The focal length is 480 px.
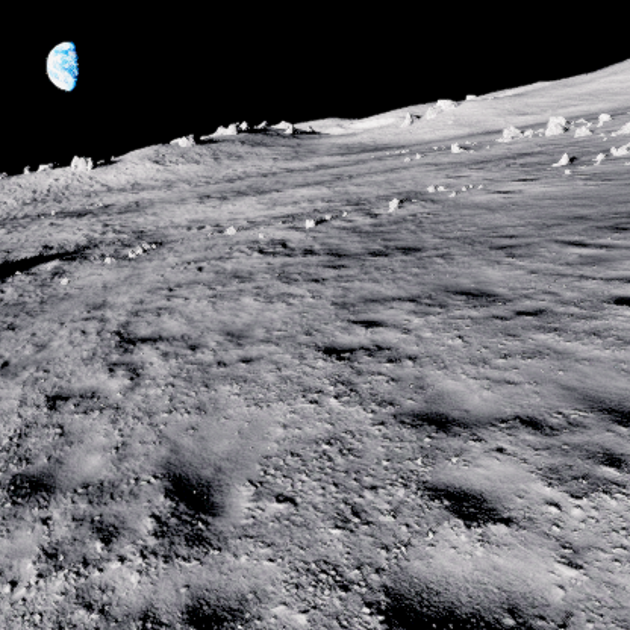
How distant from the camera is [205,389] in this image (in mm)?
6507

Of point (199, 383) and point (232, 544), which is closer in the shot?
point (232, 544)

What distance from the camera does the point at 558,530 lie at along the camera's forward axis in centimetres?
367

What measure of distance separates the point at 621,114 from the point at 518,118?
3194 centimetres

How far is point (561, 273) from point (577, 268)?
0.35 meters

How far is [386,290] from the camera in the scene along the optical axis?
371 inches

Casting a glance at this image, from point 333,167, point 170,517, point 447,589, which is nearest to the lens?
point 447,589

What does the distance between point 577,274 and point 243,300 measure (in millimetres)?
6220

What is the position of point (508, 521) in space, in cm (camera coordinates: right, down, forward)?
(135, 145, 380)

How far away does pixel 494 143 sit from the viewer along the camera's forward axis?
139ft

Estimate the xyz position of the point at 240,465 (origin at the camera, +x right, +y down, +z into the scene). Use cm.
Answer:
(-75, 143, 483)

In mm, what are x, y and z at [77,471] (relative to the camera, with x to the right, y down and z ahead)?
(-2518, 1630, 5114)

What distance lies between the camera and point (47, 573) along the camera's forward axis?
3864 mm

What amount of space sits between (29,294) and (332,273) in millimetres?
11233

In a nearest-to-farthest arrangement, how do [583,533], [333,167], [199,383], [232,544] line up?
[583,533] < [232,544] < [199,383] < [333,167]

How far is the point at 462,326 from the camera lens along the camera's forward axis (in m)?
7.24

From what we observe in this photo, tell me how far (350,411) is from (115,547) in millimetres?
2610

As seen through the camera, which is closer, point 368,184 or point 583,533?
point 583,533

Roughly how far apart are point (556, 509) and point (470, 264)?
6.94 m

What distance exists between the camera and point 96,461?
526 centimetres

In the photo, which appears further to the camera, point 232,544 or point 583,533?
point 232,544

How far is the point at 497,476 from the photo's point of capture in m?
4.25

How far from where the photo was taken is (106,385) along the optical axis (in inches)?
281
